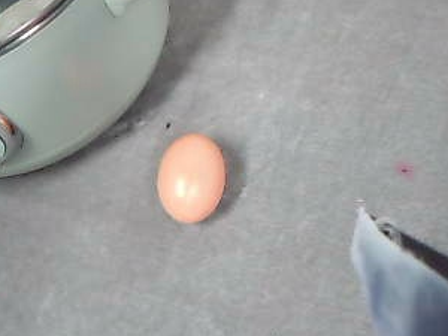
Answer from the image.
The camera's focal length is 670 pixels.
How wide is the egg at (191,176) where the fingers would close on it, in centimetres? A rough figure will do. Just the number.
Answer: 4
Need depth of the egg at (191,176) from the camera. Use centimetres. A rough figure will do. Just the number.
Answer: 41
